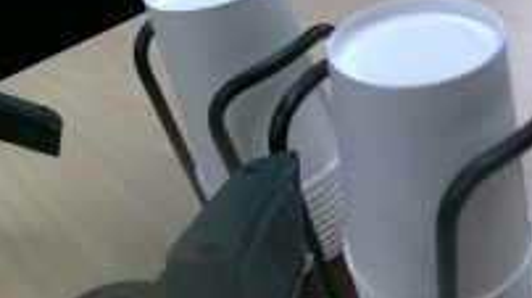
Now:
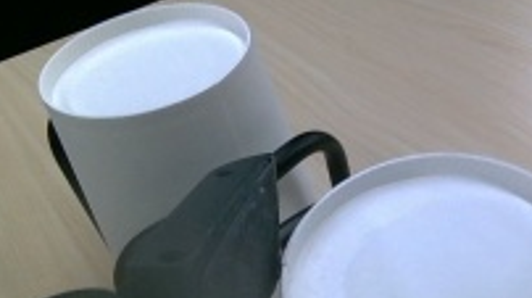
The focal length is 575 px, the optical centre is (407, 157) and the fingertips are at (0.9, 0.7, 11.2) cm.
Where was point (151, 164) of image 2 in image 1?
[217, 45]
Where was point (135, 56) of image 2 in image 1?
out of view
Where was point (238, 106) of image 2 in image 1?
[274, 6]
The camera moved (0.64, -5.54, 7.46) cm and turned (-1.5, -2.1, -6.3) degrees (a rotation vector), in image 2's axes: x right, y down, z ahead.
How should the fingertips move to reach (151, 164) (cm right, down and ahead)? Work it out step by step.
Match in image 1: (217, 45)
Lens distortion: small
Without the rotation = (217, 45) rotated by (1.5, 2.1, 6.3) degrees = (253, 12)
Parallax in y = 12 − 164 = -152 px
Pixels from centre = 12 − 157 = -145 px
Depth = (focal length × move down − pixels from centre × move ahead) / parallax = (575 × (-5.54) − (-145) × 7.46) / (-152) = (-3185.5 − (-1081.7)) / (-152) = -2103.8 / (-152) = 13.8 cm
Right of the camera = (x − centre x) × depth / focal length = (151 − 407) × 13.8 / 575 = -6.1 cm
Down from the camera = (y − centre y) × depth / focal length = (164 − 157) × 13.8 / 575 = 0.2 cm
From the fingertips = (right, down, depth) − fingertips = (-6.1, 0.2, 13.8) − (0.9, 0.7, 11.2) = (-7.0, -0.5, 2.6) cm
If I closed now, would that point be between the fingertips? no
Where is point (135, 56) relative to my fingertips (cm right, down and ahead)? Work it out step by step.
Match in image 1: out of view, so can't triangulate
Estimated depth ≈ 15.3 cm
Right of the camera = (x − centre x) × depth / focal length = (135 − 407) × 15.3 / 575 = -7.2 cm
Down from the camera = (y − centre y) × depth / focal length = (56 − 157) × 15.3 / 575 = -2.7 cm
From the fingertips = (right, down, depth) − fingertips = (-7.2, -2.7, 15.3) − (0.9, 0.7, 11.2) = (-8.1, -3.4, 4.1) cm
If I closed now, would that point be between the fingertips? no
